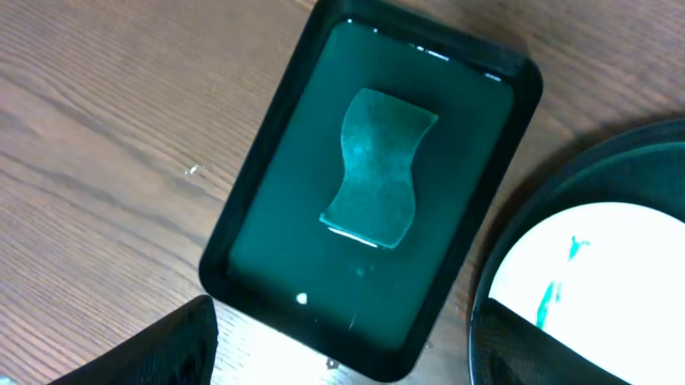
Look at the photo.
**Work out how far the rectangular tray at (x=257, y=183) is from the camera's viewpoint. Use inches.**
12.0 inches

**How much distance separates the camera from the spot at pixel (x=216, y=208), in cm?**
31.7 centimeters

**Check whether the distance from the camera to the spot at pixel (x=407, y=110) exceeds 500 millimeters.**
no

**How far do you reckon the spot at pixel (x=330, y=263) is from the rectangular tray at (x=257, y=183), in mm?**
95 millimeters

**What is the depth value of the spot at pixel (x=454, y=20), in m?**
0.302 meters

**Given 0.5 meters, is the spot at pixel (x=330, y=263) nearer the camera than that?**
yes

